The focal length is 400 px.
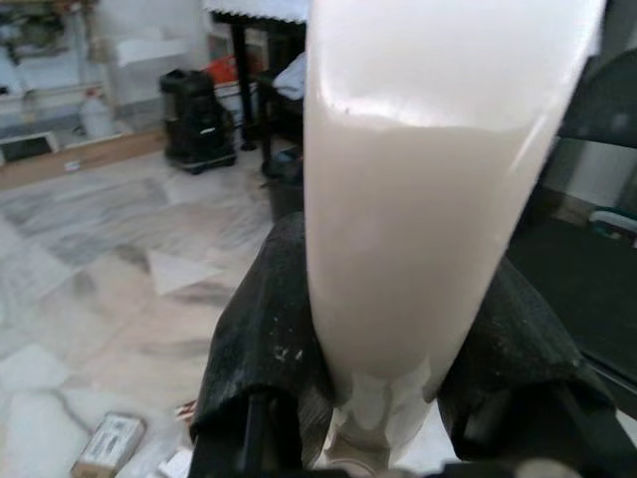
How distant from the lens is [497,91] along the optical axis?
0.061m

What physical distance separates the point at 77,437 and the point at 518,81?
1.040 metres

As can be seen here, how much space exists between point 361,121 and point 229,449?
64mm

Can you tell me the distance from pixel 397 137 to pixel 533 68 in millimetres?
22

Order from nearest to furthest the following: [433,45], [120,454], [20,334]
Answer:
1. [433,45]
2. [120,454]
3. [20,334]

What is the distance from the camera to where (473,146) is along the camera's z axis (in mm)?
63

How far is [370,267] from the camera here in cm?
7.7

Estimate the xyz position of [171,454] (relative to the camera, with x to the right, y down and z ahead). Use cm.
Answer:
(-27.5, 41.1, 75.3)

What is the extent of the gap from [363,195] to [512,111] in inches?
1.05

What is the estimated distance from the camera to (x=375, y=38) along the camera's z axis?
0.064 m

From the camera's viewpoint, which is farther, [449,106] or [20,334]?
[20,334]

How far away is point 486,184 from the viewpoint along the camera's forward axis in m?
0.066

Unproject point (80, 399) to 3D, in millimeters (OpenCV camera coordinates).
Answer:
(-532, 368, 899)

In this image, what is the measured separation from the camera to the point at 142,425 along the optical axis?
83.3 centimetres

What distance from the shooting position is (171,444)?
2.535 feet

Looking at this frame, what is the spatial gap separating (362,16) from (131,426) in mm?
941

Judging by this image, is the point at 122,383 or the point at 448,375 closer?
the point at 448,375

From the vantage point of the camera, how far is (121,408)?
879 millimetres

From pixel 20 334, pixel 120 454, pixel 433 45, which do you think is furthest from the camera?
pixel 20 334

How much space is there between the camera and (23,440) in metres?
0.835

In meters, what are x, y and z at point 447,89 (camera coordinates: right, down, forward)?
(0.020, -0.023, 0.062)

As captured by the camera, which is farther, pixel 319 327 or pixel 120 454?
pixel 120 454

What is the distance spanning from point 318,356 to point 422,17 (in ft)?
0.178
